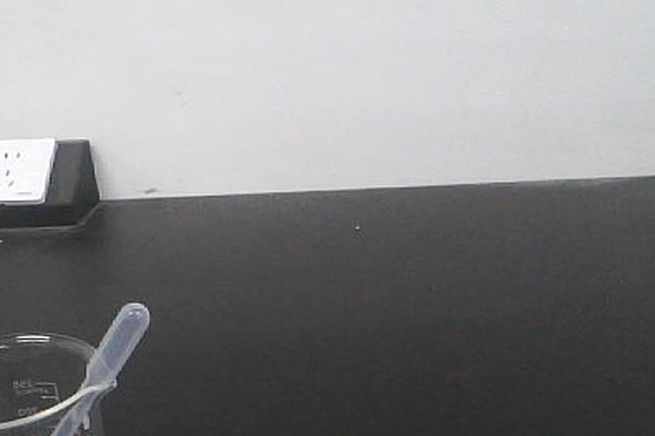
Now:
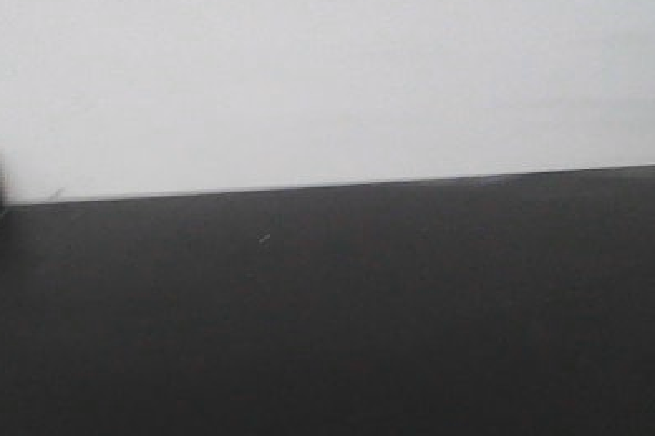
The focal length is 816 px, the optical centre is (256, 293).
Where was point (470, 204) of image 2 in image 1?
[579, 201]
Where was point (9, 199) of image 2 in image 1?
[104, 194]
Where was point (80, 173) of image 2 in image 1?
[174, 170]
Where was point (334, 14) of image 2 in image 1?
[436, 6]
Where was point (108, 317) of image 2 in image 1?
[194, 287]
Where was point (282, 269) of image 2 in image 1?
[376, 251]
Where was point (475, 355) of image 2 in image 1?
[588, 324]
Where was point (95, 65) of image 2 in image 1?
[194, 60]
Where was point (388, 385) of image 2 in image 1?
[491, 347]
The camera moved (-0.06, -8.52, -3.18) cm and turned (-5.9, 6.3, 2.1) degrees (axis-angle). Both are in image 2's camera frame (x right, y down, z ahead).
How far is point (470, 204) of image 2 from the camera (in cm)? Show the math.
Same point in image 1: (579, 201)
Lens distortion: small
Corrected for the turn = (579, 201) rotated by (5.9, -6.3, -2.1) degrees = (479, 109)
Shift in y = 109 − 204 = -95 px
Pixels from centre = 109 − 293 = -184 px
Depth = (focal length × move down − pixels from centre × move ahead) / shift = (816 × (-8.52) − (-184) × (-3.18)) / (-95) = (-6952.32 − 585.12) / (-95) = -7537.44 / (-95) = 79.3 cm
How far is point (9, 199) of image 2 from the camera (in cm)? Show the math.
Same point in image 1: (104, 194)
Lens distortion: small
Corrected for the turn = (104, 194) rotated by (5.9, -6.3, -2.1) degrees = (0, 111)
Shift in y = 111 − 199 = -88 px
Pixels from centre = 111 − 293 = -182 px
Depth = (focal length × move down − pixels from centre × move ahead) / shift = (816 × (-8.52) − (-182) × (-3.18)) / (-88) = (-6952.32 − 578.76) / (-88) = -7531.08 / (-88) = 85.6 cm
